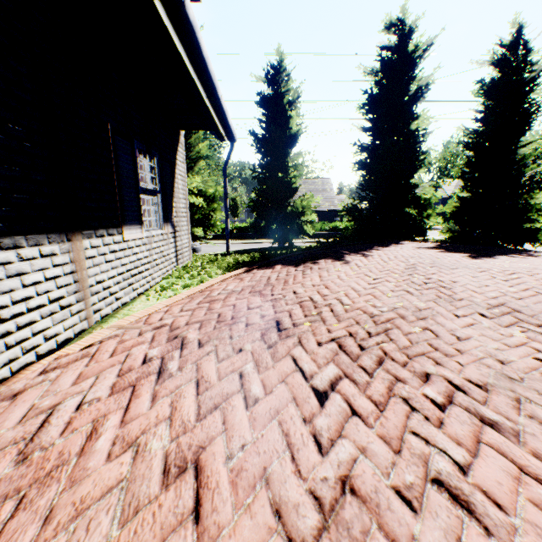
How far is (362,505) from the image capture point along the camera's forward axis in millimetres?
1279

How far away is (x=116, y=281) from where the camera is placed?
391 centimetres

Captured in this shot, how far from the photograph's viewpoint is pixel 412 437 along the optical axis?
64.9 inches

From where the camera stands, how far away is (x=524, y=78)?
12422 millimetres

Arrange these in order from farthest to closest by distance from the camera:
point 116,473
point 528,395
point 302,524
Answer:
point 528,395, point 116,473, point 302,524

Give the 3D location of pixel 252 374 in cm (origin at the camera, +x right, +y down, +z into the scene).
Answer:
(-16, 89, 232)

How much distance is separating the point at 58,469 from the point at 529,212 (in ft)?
57.8

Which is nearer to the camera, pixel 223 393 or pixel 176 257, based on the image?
pixel 223 393

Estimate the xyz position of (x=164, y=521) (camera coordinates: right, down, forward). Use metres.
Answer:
(-0.48, 1.14, 1.23)

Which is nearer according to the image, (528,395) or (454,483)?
(454,483)

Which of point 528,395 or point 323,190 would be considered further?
point 323,190

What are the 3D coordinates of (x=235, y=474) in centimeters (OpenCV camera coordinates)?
(-19, 108, 144)

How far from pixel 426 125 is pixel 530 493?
14.1m

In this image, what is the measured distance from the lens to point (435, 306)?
3656 millimetres

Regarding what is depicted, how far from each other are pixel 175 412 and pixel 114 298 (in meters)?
2.57

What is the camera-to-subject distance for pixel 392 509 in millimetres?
1259

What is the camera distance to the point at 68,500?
4.37ft

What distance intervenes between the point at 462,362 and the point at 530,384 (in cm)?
44

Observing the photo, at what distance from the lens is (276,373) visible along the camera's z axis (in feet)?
7.64

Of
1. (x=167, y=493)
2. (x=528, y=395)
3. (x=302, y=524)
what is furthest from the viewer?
(x=528, y=395)

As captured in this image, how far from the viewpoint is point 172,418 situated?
6.06 ft

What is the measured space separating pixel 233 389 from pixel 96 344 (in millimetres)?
1796

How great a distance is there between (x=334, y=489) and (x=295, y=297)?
2.92m
